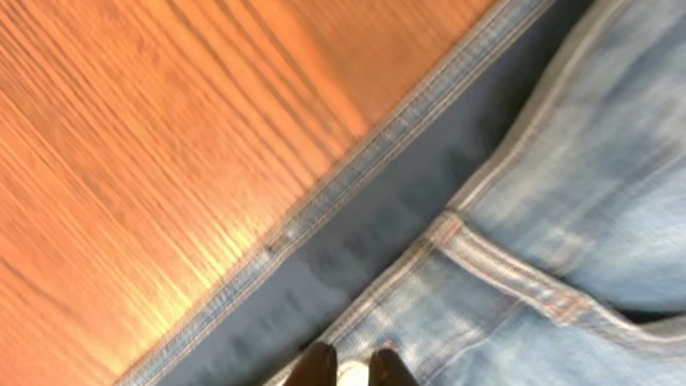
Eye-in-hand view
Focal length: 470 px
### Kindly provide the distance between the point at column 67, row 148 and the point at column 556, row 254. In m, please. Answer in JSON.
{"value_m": 0.192}

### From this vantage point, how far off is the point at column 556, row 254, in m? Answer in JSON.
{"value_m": 0.155}

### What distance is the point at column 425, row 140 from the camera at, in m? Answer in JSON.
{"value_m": 0.157}

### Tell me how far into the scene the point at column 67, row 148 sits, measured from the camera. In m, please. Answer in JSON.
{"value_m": 0.195}

